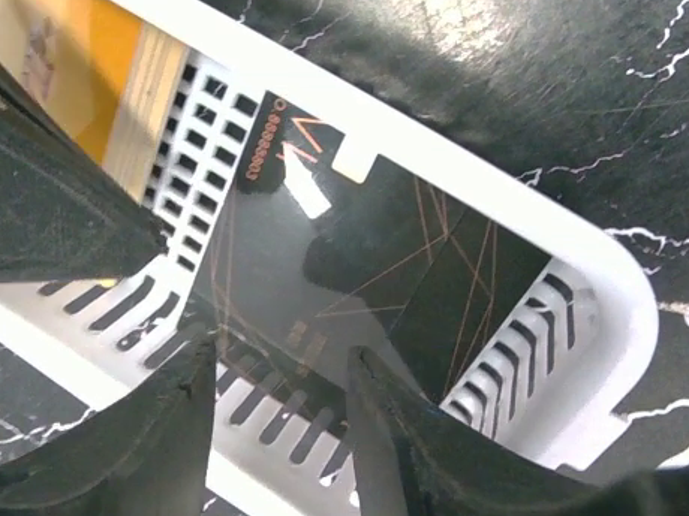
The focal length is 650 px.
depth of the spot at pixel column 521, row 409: 15.2 centimeters.
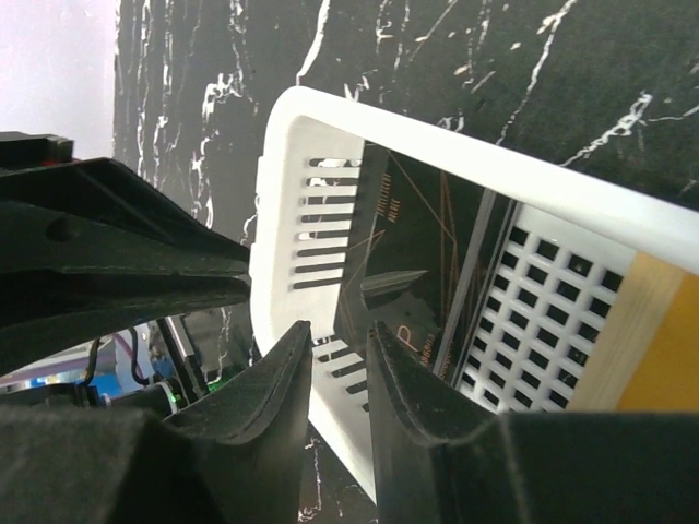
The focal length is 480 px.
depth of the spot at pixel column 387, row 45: 17.1 centimeters.
